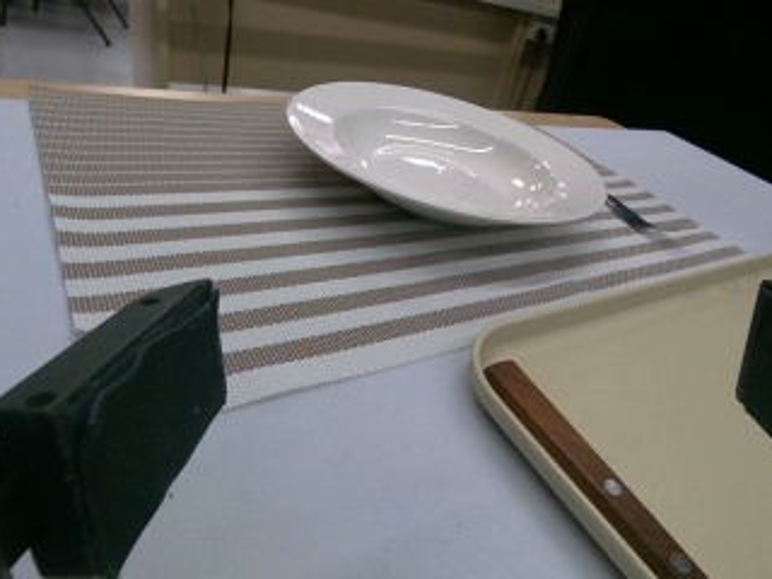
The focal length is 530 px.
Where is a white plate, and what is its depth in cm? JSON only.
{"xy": [469, 167], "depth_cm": 39.7}
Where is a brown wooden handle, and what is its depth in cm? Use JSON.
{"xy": [650, 541], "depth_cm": 15.8}
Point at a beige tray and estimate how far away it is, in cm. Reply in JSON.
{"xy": [628, 355], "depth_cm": 25.5}
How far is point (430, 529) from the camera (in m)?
0.160
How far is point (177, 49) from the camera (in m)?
1.353
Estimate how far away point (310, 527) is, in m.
0.151
